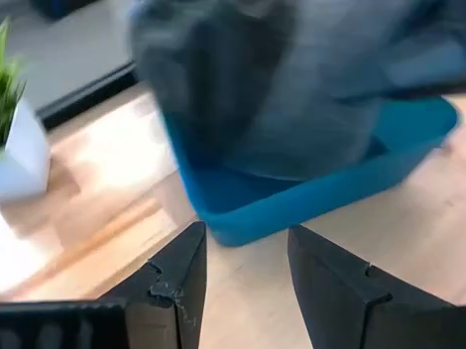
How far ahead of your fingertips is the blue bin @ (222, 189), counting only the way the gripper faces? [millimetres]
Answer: roughly 159 mm
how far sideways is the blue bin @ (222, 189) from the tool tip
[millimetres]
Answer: left: 10 mm
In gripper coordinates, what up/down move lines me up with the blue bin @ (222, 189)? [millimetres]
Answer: down: 45 mm
